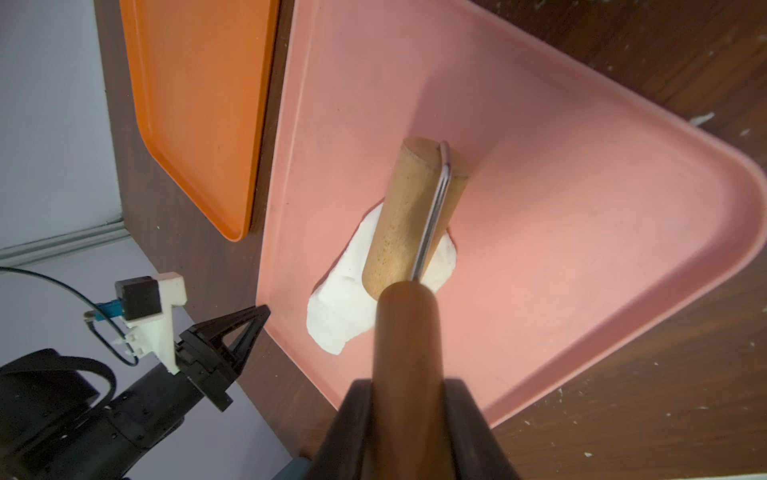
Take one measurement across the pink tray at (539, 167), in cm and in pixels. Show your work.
Actual span ≈ 25.2 cm
Edges: (492, 425), (538, 40)
Span in pixels = sqrt((538 - 492)^2 + (425 - 40)^2) = 388 px
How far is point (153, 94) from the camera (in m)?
0.354
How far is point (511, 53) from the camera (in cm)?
14.0
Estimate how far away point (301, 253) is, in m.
0.290
